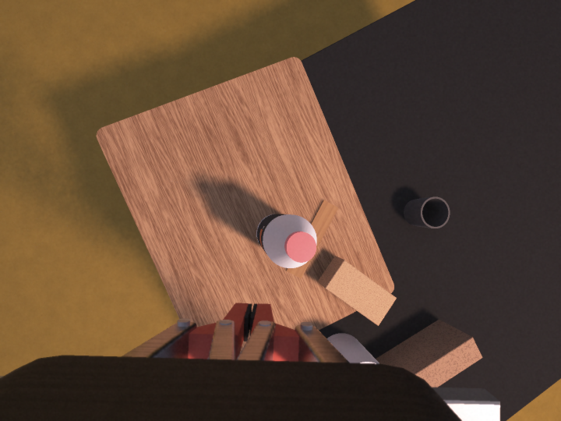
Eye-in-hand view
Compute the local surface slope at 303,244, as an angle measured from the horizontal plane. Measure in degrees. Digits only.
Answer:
0
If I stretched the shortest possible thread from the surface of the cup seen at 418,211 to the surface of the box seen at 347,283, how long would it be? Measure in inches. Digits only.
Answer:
4.7
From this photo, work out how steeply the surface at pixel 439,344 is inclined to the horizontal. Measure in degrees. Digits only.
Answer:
90
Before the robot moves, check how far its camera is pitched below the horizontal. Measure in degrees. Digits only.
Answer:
82
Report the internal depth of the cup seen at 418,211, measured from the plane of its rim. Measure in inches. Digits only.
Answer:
2.0
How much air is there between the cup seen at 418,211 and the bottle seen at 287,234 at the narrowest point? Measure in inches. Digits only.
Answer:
7.5
